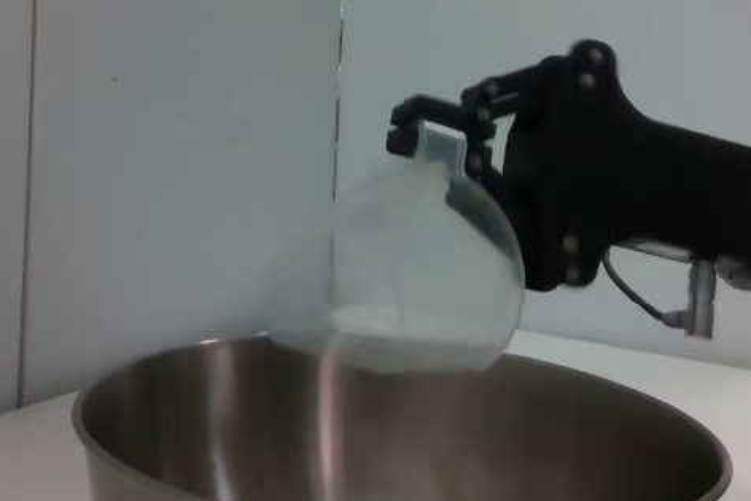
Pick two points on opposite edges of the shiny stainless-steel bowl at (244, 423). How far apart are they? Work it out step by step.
Physical size ≈ 21.8 cm
Edge pixels: (75, 423), (694, 423)
Size in pixels = 694 − 75 = 619 px
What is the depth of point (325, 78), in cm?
91.2
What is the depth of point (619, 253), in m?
0.80
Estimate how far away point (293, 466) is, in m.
0.41
